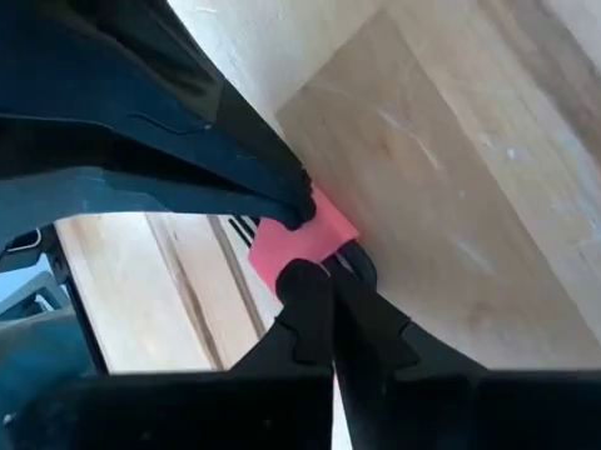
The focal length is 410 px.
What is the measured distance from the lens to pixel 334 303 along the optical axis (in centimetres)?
8.7

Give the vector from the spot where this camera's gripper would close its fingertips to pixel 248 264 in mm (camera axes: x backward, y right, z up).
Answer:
(-27, -27, 6)

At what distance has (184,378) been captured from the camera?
0.121ft

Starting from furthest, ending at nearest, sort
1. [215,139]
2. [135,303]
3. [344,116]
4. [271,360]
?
[135,303]
[344,116]
[215,139]
[271,360]

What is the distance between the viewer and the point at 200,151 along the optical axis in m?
0.08

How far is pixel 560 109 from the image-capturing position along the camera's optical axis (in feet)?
0.25

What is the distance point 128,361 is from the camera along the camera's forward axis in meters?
0.20

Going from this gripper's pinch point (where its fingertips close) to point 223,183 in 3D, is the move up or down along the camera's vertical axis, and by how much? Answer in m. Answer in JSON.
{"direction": "up", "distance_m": 0.028}

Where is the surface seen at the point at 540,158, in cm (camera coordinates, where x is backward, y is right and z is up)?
(-8.0, 4.7, 1.3)

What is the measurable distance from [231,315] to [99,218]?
0.324 feet

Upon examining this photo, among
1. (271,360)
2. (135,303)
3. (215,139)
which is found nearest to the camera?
(271,360)

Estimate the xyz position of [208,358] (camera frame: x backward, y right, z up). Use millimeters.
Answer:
(-159, -36, -52)

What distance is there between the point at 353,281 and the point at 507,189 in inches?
1.53

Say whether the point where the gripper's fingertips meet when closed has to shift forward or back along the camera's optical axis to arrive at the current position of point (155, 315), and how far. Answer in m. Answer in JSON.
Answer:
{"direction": "forward", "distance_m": 0.071}

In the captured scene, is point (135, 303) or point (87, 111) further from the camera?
point (135, 303)

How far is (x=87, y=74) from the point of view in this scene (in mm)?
65

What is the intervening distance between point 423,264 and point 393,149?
29mm

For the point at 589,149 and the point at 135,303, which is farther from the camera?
the point at 135,303

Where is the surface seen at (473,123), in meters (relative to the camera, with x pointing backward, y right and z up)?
(-0.086, 0.037, 0.022)

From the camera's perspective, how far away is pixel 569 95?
0.07 meters

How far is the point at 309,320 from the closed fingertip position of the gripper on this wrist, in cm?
3.5

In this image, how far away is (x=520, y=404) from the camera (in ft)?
0.12

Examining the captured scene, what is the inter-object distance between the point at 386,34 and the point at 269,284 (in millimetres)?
73

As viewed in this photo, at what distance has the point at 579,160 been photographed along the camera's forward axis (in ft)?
0.25

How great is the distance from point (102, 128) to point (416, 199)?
7.0 centimetres

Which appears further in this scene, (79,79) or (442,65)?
(442,65)

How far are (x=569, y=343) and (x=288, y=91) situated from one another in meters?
0.09
